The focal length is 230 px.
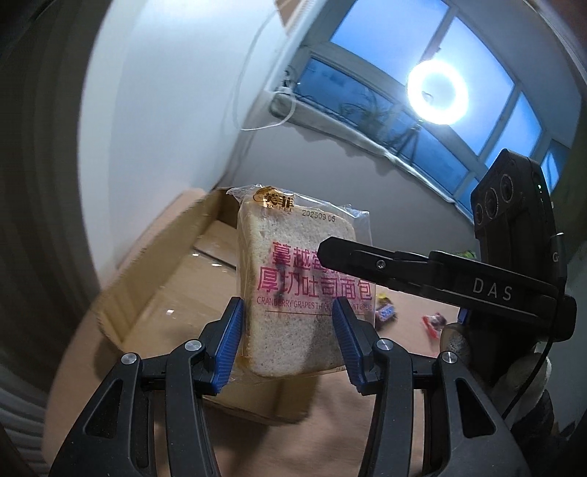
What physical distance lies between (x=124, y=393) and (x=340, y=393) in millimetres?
234

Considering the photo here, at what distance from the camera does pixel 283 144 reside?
70.7 cm

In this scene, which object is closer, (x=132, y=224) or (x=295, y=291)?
(x=295, y=291)

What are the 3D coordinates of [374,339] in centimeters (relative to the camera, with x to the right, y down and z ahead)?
(3.4, 3.8, 8.0)

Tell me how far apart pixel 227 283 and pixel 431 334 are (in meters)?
0.382

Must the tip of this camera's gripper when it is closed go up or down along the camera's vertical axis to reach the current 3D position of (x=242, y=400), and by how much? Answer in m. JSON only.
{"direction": "down", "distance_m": 0.106}

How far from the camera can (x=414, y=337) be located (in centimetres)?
33.8

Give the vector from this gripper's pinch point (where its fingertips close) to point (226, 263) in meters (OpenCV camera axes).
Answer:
(-0.081, -0.010, 0.152)

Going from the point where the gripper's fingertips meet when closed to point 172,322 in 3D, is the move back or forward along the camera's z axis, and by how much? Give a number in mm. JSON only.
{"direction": "forward", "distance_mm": 61}

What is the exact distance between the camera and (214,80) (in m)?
0.258

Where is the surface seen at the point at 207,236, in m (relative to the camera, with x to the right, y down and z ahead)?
(-0.114, -0.011, 0.298)

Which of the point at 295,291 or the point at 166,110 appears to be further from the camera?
the point at 166,110

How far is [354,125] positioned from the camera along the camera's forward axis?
3.756 ft

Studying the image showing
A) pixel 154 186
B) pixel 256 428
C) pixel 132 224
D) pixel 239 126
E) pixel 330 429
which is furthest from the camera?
pixel 239 126

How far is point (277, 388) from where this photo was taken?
18.9 centimetres

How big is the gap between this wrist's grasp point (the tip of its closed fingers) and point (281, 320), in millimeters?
22

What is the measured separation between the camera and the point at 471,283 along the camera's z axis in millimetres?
66

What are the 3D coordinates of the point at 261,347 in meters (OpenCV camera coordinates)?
(-0.014, 0.050, 0.100)

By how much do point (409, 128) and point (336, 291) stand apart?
0.876 m

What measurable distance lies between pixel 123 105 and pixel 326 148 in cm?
67.6

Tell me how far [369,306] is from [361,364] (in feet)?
0.223

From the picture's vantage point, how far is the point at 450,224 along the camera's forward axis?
2.750 feet

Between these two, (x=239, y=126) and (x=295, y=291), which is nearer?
(x=295, y=291)

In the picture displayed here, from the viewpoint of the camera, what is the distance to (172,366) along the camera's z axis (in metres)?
0.062

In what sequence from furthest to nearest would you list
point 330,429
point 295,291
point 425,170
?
1. point 425,170
2. point 330,429
3. point 295,291

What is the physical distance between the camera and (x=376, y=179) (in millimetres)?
757

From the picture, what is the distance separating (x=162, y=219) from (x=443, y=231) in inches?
41.82
